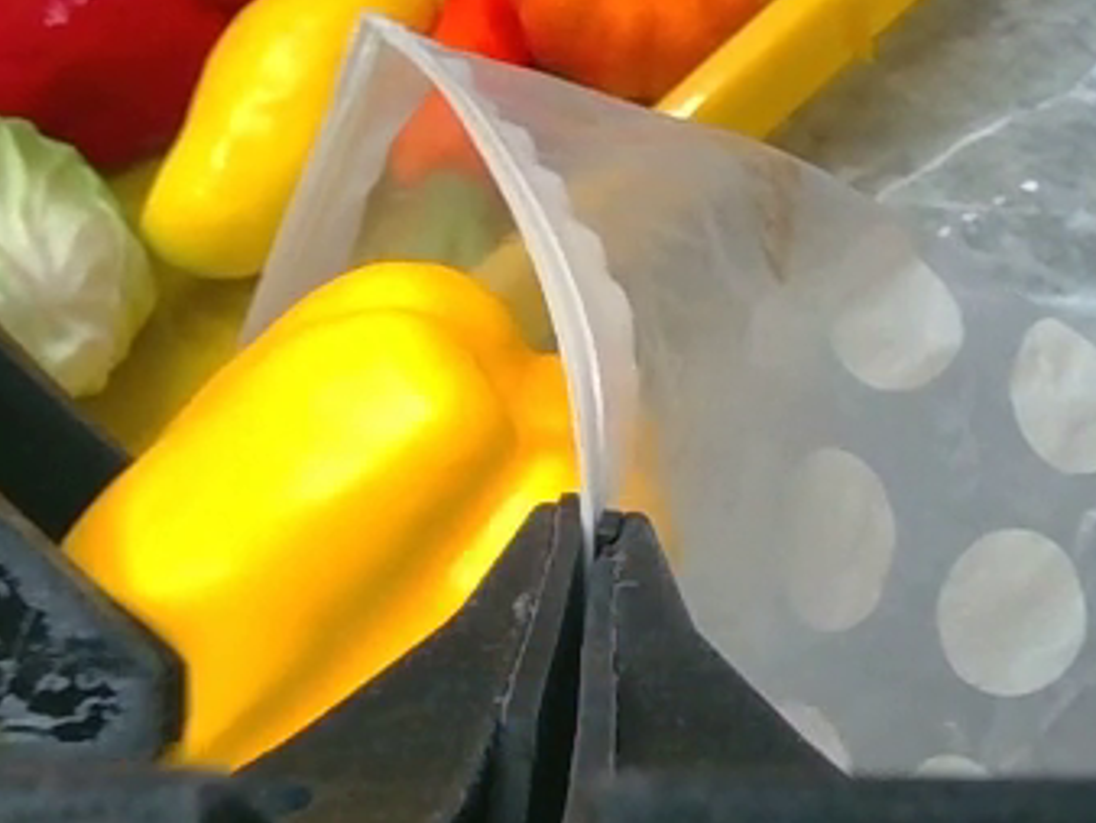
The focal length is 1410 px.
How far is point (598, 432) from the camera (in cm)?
14.6
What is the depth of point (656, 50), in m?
0.413
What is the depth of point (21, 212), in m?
0.395
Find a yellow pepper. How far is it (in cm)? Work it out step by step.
Location: (299, 533)
Opposite edges: (179, 649), (510, 319)
Span in the image = sqrt((510 - 179)^2 + (649 - 319)^2) = 467 px
Actual span ≈ 5.4 cm
Depth = focal length * actual span / span in the image = 1410 * 5.4 / 467 = 16.3 cm
